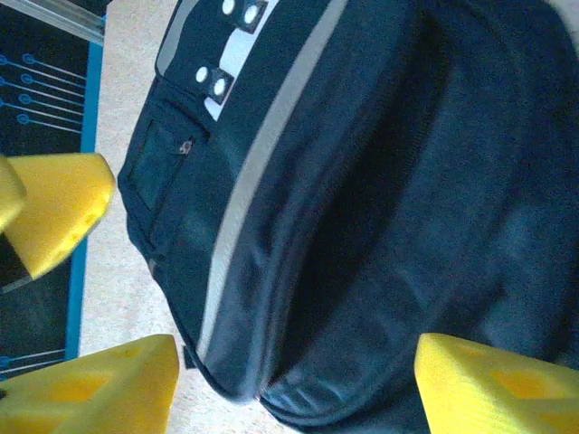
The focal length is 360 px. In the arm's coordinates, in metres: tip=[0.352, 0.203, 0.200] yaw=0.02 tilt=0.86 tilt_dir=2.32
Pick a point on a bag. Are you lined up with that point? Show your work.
Bag: pixel (276, 185)
Going straight down, the gripper lands at: (422, 313)
Error right in the picture ≈ -0.052 m
Error up in the picture ≈ 0.063 m
Picture right, in the arm's axes = (cos(yaw), sin(yaw)) = (cos(0.02), sin(0.02)) = (1.000, 0.020)
Picture up, in the arm's axes = (-sin(yaw), cos(yaw)) = (-0.020, 1.000)
Move = error right × picture right + error up × picture up = -0.052 × (1.000, 0.020) + 0.063 × (-0.020, 1.000) = (-0.053, 0.062) m
New position = tip + move = (0.352, 0.203) + (-0.053, 0.062) = (0.299, 0.265) m
Length of the move = √((-0.053)² + 0.062²) = 0.082 m
Lined up (within 0.02 m)? 0.082 ≥ 0.02, so no
